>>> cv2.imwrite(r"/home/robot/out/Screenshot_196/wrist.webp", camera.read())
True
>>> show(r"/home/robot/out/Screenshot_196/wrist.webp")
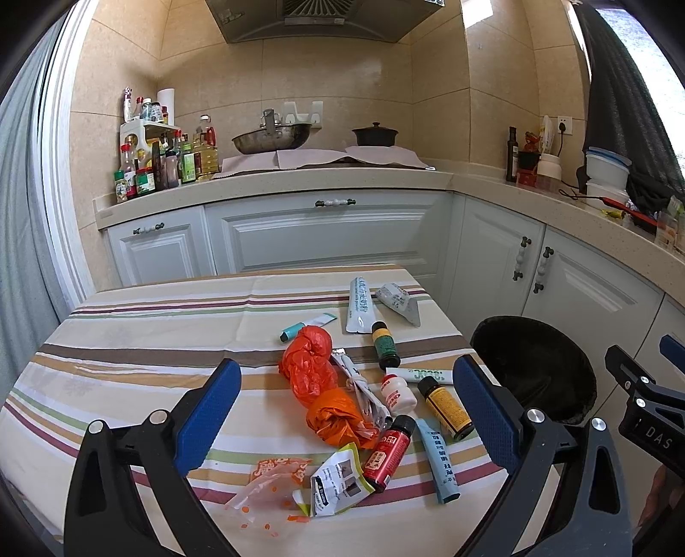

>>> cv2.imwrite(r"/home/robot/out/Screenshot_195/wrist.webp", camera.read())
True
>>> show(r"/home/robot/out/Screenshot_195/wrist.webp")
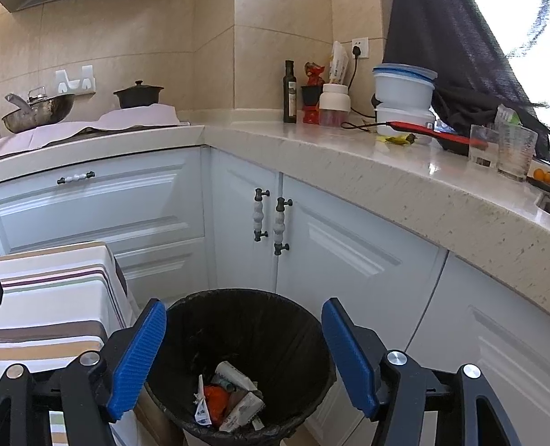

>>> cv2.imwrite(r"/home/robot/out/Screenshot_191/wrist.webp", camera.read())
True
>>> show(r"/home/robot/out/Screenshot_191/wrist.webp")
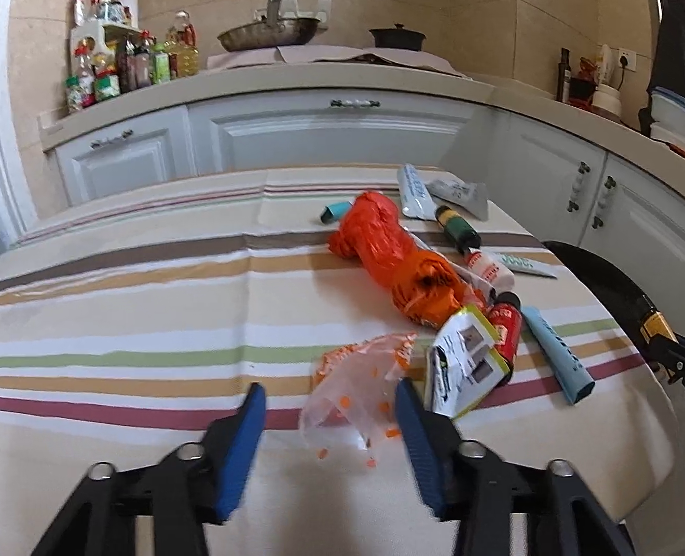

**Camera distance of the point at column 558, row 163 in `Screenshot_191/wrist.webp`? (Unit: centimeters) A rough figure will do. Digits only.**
59

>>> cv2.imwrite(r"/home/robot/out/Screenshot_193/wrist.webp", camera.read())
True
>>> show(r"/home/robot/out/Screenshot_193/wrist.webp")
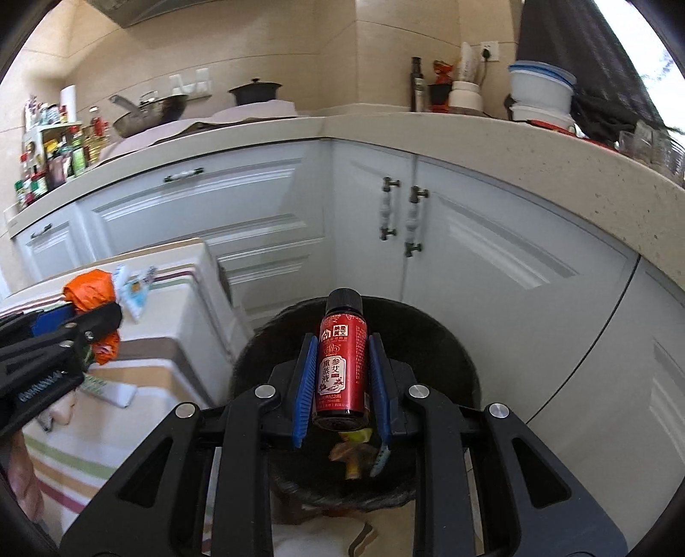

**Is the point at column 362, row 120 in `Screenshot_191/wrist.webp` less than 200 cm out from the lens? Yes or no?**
yes

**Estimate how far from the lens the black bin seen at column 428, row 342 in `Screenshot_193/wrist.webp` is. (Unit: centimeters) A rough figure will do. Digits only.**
33

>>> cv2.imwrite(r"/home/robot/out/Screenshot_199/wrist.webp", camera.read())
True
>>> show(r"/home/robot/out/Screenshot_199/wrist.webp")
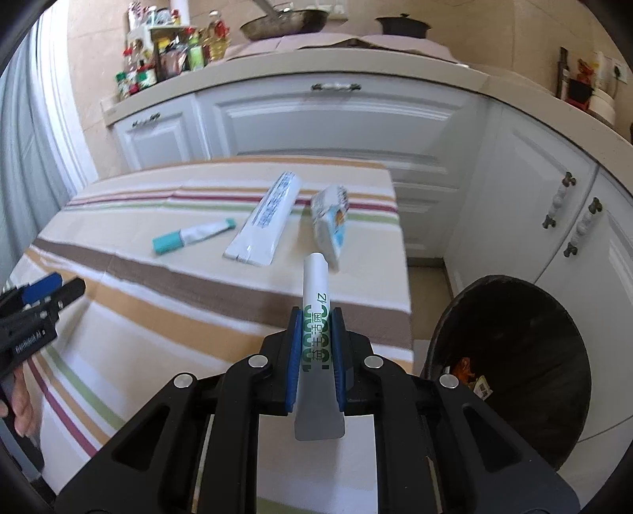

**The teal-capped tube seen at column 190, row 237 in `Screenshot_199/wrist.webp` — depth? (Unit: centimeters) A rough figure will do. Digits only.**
22

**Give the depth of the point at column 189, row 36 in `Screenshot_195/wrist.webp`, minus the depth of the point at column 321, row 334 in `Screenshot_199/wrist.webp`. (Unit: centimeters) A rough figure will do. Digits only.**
101

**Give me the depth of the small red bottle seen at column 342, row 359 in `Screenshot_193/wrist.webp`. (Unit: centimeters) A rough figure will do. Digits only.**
11

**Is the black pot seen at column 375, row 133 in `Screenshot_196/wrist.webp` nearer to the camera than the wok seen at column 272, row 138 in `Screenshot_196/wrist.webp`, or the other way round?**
wok

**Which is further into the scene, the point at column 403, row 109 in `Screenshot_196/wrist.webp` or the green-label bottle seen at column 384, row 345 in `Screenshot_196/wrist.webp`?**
point at column 403, row 109 in `Screenshot_196/wrist.webp`

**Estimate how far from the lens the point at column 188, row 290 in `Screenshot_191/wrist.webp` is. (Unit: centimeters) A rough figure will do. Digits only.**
22

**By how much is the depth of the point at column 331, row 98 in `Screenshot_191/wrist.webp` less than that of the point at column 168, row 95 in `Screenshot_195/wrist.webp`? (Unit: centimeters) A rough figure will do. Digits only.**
51

